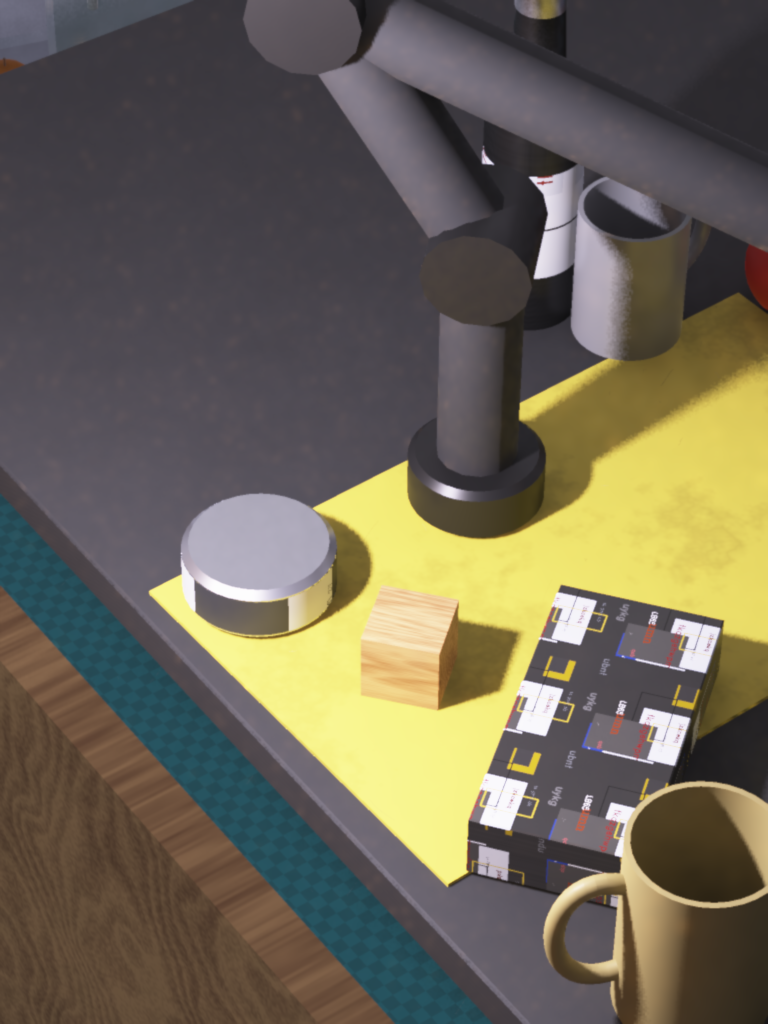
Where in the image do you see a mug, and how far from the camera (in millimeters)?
(630, 271), 1842 millimeters

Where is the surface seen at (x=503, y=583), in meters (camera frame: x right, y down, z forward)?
(0.066, 0.040, 1.746)

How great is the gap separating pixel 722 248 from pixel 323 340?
10.41 inches

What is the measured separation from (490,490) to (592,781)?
0.226 m

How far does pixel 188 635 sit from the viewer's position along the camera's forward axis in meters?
1.718

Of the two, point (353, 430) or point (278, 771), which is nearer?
point (278, 771)

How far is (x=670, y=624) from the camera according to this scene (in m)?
1.667

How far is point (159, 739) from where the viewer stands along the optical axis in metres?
2.954

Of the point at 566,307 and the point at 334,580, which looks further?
the point at 566,307

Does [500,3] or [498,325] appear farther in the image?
[500,3]

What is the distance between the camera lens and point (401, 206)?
2002 mm

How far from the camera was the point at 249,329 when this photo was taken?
1911mm

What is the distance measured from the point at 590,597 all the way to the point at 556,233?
28.0 centimetres

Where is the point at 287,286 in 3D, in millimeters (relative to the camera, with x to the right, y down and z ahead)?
(-59, -139, 1942)

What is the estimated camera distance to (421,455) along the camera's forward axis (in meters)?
1.771

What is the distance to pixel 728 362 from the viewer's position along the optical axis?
1887 millimetres

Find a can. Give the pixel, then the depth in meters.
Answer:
(259,565), 1.704 meters

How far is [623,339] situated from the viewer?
187.7 centimetres

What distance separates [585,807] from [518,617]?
18.1 centimetres
